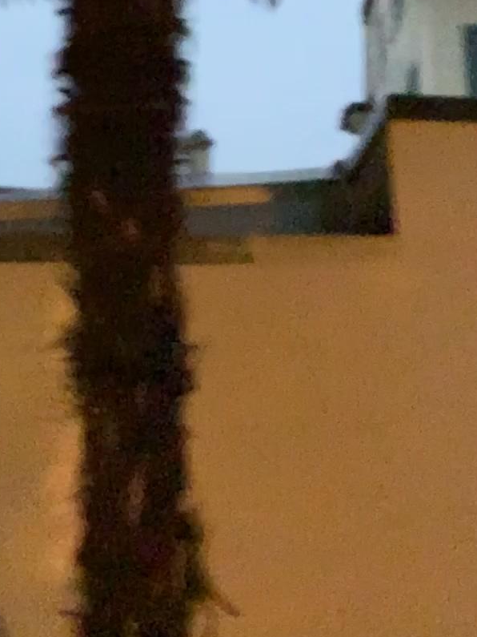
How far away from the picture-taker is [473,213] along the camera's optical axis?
4.05 meters

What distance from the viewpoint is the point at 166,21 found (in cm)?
323

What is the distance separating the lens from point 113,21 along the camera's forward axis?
322 cm

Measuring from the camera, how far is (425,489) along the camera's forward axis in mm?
3872

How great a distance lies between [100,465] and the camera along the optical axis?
3074mm

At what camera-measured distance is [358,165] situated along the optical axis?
13.4 ft

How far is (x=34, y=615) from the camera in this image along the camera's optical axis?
366 centimetres

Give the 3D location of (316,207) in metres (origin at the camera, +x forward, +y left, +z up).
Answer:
(3.99, -0.24, 0.34)

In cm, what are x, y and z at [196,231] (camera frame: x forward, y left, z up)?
(333, 11, 22)

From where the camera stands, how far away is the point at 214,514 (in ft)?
12.5

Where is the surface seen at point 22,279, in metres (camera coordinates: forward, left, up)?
(3.86, 0.65, 0.11)

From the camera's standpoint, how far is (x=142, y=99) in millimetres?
3178
